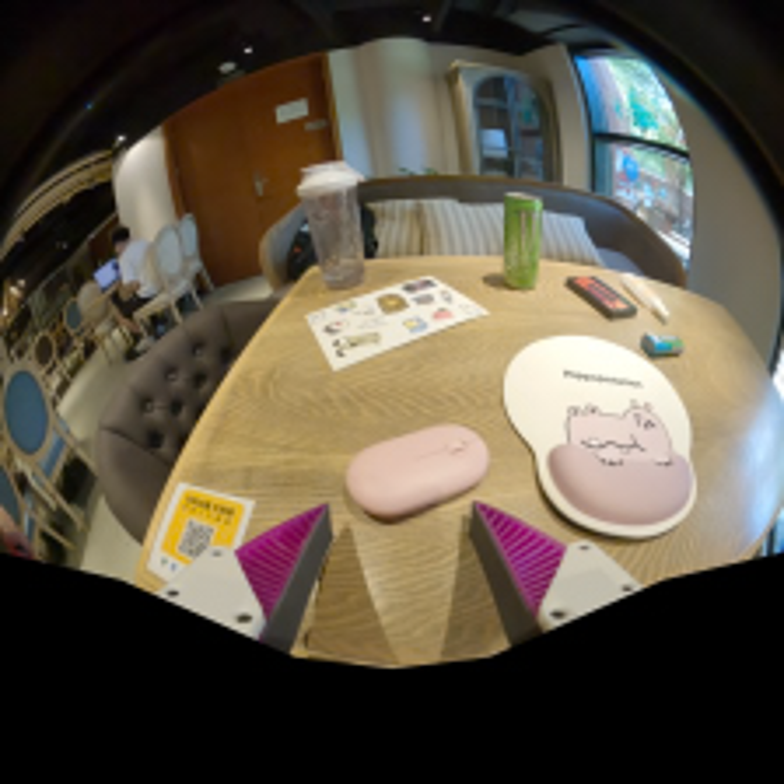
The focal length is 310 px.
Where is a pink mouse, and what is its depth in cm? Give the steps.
Pixel: (421, 470)
Endpoints: (352, 493), (485, 448)
Size in the image = sqrt((485 - 352)^2 + (493 - 448)^2) = 140 px
Real size: about 10.4 cm
Depth = focal length * real size / size in the image = 310 * 10.4 / 140 = 23.0 cm
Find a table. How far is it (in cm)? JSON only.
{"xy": [334, 414], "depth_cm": 28.6}
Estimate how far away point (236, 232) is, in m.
2.704
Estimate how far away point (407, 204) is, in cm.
124.8
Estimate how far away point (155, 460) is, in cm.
47.7
